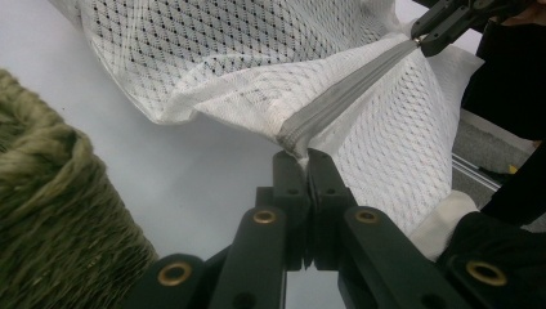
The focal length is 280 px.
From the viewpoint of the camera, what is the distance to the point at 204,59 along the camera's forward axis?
17.4cm

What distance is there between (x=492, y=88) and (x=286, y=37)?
142.9cm

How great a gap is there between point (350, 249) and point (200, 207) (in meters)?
0.135

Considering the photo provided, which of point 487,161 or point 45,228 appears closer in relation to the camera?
point 45,228

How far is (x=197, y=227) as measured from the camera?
0.576 ft

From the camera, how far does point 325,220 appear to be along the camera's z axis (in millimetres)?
80

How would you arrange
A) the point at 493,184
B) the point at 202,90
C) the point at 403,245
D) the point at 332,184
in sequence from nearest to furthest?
1. the point at 403,245
2. the point at 332,184
3. the point at 202,90
4. the point at 493,184

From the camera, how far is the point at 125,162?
0.192 metres

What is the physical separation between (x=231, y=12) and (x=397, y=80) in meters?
0.128

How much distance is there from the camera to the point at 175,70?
0.574 feet

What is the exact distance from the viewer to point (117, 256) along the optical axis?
0.103 meters

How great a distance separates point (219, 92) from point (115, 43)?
0.075 meters

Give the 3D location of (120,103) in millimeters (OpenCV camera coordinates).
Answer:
(-121, -40, 221)

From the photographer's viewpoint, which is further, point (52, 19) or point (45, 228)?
point (52, 19)

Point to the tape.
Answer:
(348, 93)

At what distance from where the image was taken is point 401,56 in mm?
217

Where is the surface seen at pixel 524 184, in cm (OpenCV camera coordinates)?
(38.6, 4.7, 42.2)

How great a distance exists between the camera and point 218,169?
20.4 cm
